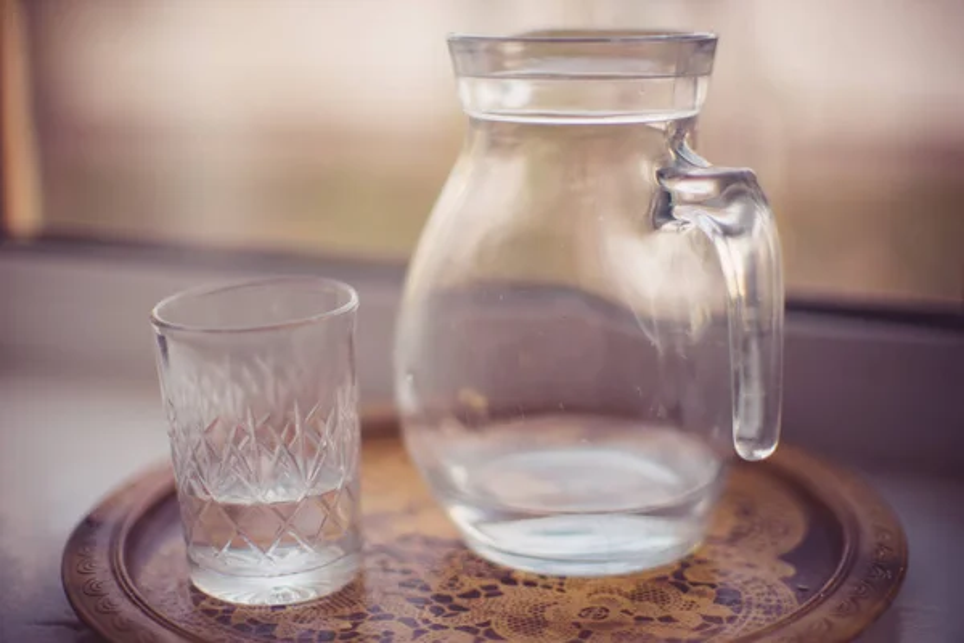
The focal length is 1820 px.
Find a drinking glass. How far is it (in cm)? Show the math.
Pixel: (264, 434)
Opposite edges: (251, 283), (277, 602)
Size in the image = √((277 - 251)² + (602 - 283)²) = 320 px
Real size ≈ 11.6 cm
Distance = focal length · real size / size in the image = 1820 · 11.6 / 320 = 66.0 cm
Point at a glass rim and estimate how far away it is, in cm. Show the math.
Pixel: (584, 36)
Opposite edges: (449, 39), (715, 36)
Size in the image = √((715 - 449)² + (39 - 36)²) = 266 px
Real size ≈ 10.2 cm
Distance = focal length · real size / size in the image = 1820 · 10.2 / 266 = 69.8 cm
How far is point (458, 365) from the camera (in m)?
0.675
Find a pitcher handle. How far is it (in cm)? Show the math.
Pixel: (744, 285)
Opposite edges: (712, 166), (773, 449)
Size in the image = √((773 - 712)² + (449 - 166)²) = 289 px
Real size ≈ 10.1 cm
Distance = focal length · real size / size in the image = 1820 · 10.1 / 289 = 63.6 cm
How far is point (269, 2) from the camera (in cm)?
92.3
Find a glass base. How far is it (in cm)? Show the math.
Pixel: (584, 565)
Opposite edges: (473, 550), (699, 544)
Size in the image = √((699 - 473)² + (550 - 544)²) = 226 px
Real size ≈ 8.3 cm
Distance = focal length · real size / size in the image = 1820 · 8.3 / 226 = 66.8 cm
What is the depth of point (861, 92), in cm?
81.9
